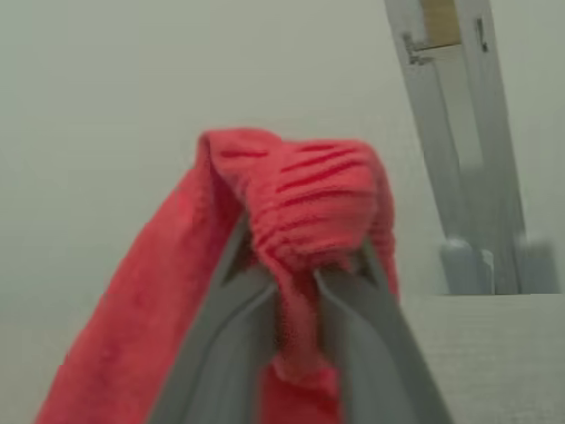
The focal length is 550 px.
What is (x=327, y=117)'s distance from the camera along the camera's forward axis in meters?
0.641

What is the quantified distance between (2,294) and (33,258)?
14.8cm

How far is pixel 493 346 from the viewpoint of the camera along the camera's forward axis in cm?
36.3

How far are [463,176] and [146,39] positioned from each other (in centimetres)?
41.6

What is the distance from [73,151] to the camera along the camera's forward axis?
79.9 cm

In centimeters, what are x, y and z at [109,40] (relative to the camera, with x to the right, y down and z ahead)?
(-22.0, -21.8, 68.1)

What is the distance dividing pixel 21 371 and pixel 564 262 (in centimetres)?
57.9

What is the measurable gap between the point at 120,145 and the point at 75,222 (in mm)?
187

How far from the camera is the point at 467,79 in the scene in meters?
0.568

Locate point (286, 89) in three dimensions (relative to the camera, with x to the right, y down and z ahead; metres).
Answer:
(0.006, -0.144, 0.639)

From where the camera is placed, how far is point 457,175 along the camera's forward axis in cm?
63.4

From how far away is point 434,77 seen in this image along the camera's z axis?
1.905 feet

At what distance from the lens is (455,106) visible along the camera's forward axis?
59.1 cm

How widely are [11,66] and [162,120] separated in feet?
0.798

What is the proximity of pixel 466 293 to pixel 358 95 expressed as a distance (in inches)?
11.45

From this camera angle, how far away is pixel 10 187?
885mm

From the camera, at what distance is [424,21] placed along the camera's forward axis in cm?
55.3

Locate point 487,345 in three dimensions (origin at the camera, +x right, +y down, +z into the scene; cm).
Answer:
(13.3, 8.6, 36.4)
